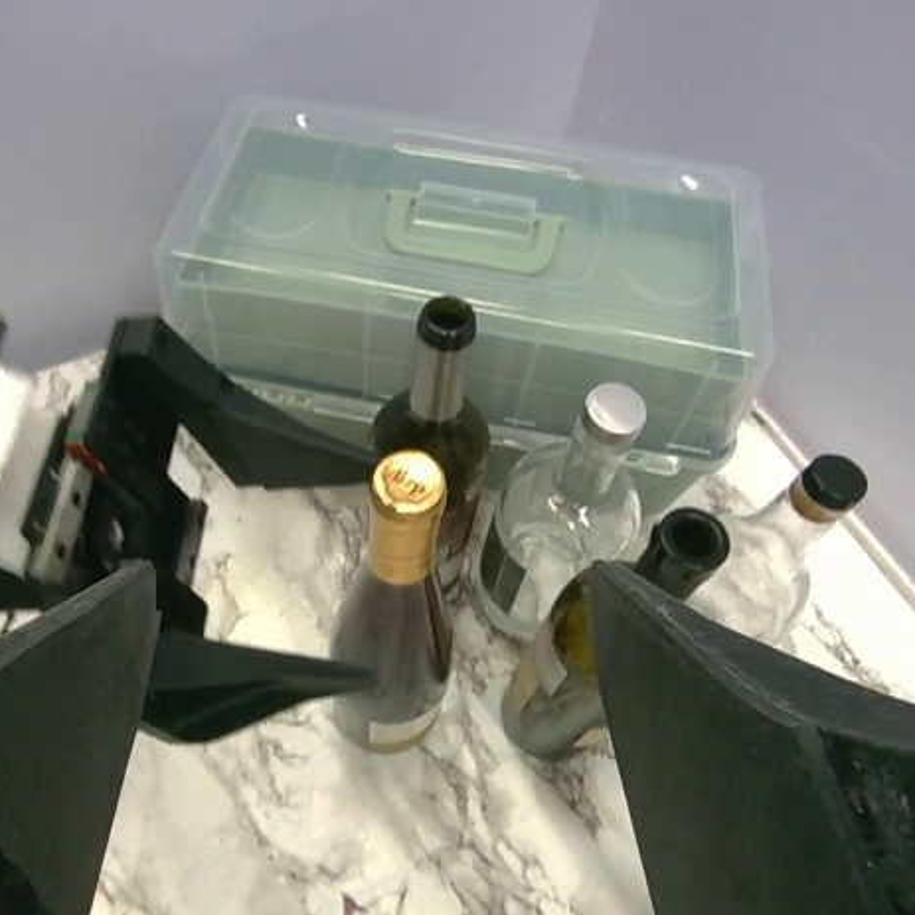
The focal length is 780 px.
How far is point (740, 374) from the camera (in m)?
0.49
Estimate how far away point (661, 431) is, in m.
0.54
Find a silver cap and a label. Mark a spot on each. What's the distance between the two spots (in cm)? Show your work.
Silver cap: at (615, 414), depth ≈ 41.2 cm
Label: at (386, 736), depth ≈ 48.6 cm
Difference across the image ≈ 23.1 cm
Depth difference = 48.6 − 41.2 = 7.4 cm
Straight-line distance = √(difference across the image² + depth difference²) = √(23.1² + 7.4²) = 24.3 cm
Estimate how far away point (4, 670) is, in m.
0.09
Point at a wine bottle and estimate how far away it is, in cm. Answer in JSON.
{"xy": [396, 631], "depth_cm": 36.7}
